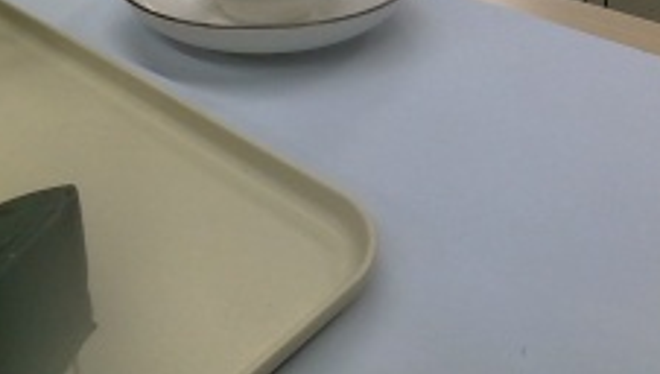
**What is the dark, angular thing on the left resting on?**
It appears to be resting on the beige tray.

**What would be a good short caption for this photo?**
A beige tray and a rimmed white dish on a pale blue tabletop.

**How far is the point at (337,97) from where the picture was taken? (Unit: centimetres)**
Close to 32.3 cm.

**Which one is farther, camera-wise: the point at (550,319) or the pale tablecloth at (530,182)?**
Looks like the pale tablecloth at (530,182).

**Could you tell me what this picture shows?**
It shows part of a beige tray holding a dark green object, with a dark-rimmed white dish partly in view behind it, all on a pale blue surface.

